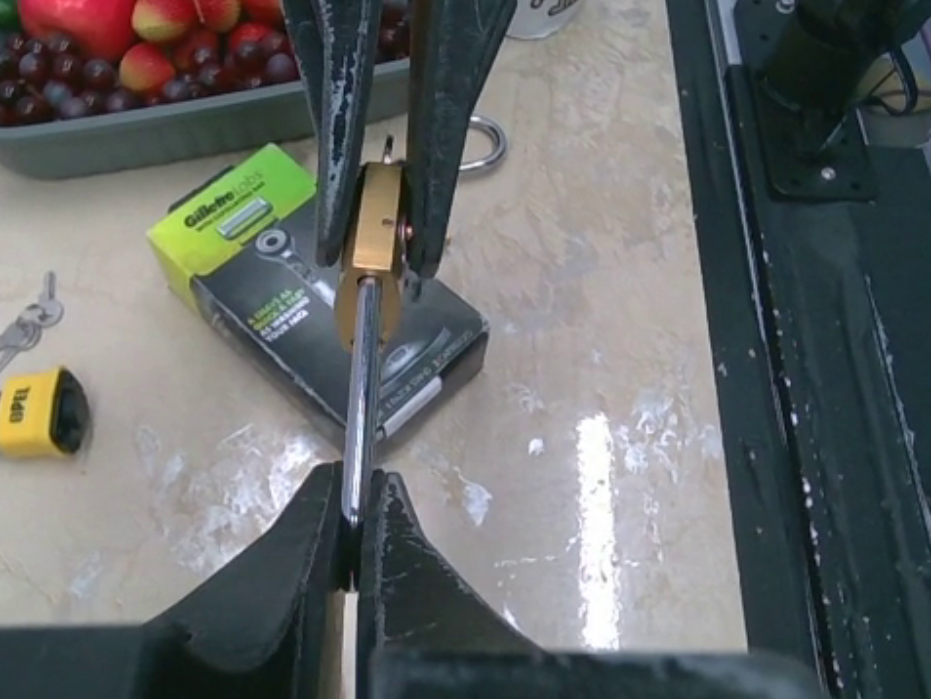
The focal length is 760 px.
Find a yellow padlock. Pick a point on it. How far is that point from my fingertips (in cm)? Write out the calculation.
Where the fingertips would meet: at (358, 489), depth: about 14.8 cm
Yellow padlock: at (40, 407), depth: about 40.9 cm
Forward = object depth - fingertip depth = 40.9 - 14.8 = 26.1 cm
Right of the fingertips: about -18.7 cm
Down from the fingertips: about -0.1 cm
Distance = sqrt(forward^2 + right^2 + down^2) = sqrt(26.1^2 + (-18.7)^2 + (-0.1)^2) = 32.1 cm
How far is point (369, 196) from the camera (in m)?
0.144
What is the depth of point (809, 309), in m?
0.470
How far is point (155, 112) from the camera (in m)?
0.463
